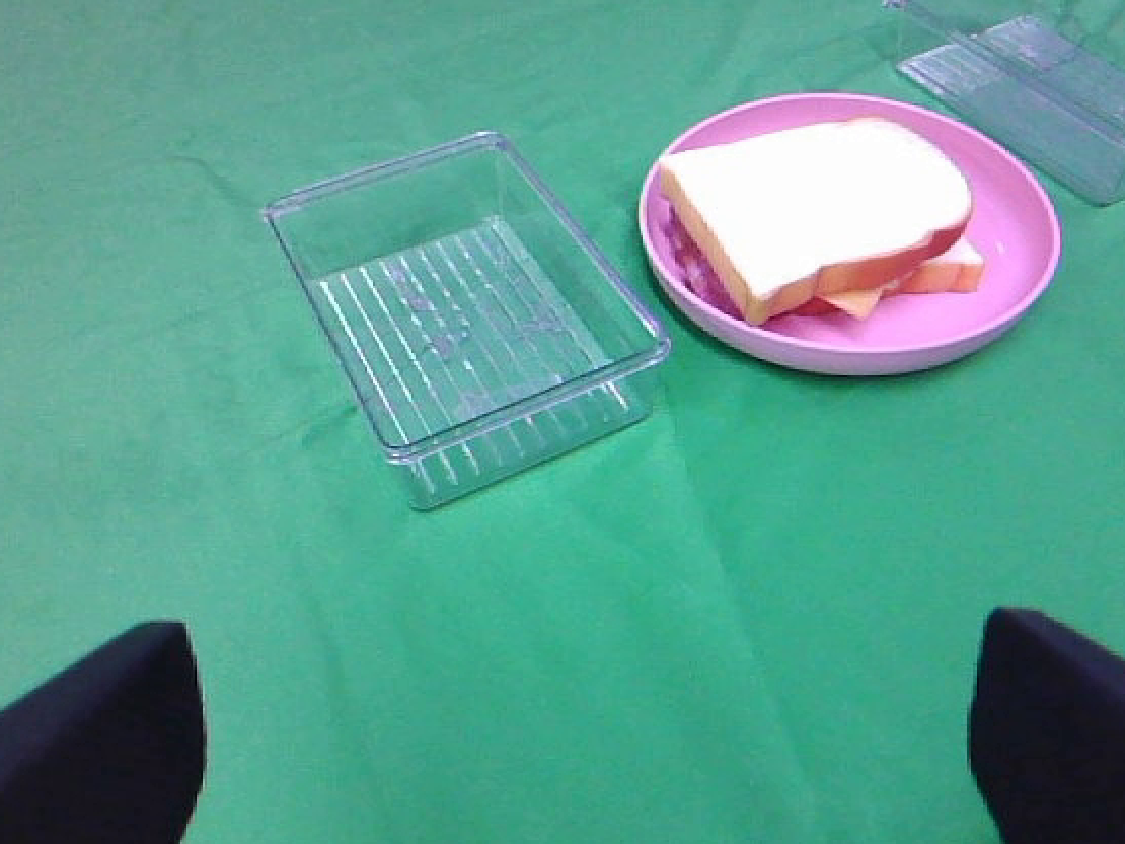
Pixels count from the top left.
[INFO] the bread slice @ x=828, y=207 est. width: 14.1 cm
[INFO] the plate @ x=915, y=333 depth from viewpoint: 49.4 cm
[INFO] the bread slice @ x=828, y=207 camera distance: 50.8 cm
